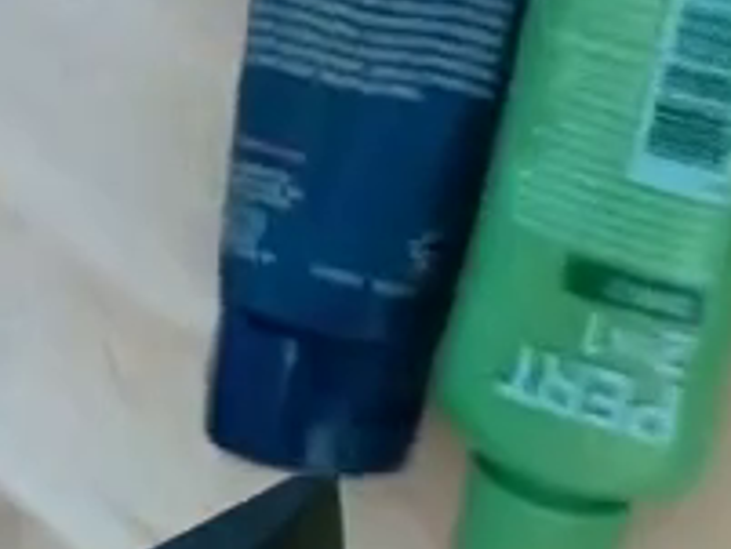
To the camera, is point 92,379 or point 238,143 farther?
point 92,379

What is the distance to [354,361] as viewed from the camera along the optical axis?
15.5 cm

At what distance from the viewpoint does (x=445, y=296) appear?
0.504 feet

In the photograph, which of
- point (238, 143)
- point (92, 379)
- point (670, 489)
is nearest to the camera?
point (670, 489)

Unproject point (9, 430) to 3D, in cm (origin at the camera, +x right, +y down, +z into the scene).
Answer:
(-5.8, 2.7, 21.6)

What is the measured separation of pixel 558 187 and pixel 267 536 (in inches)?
2.31

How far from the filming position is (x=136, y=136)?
0.635 feet

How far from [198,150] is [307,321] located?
45mm

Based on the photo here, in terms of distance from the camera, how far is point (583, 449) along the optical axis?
0.460 ft

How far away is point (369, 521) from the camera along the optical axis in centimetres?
18.7

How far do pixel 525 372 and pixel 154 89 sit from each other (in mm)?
80

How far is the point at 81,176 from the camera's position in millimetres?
200

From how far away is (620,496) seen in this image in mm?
143

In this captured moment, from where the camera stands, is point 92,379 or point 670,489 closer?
point 670,489

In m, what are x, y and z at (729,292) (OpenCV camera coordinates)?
(0.042, 0.002, 0.131)

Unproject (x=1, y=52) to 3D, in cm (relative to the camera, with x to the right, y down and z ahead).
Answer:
(-5.4, -3.4, 20.2)

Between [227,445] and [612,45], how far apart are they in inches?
2.90

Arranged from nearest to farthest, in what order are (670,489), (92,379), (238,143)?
(670,489) → (238,143) → (92,379)

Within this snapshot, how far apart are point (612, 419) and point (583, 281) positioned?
0.056 ft

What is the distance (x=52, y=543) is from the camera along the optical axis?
21.6cm

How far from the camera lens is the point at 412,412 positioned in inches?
6.28
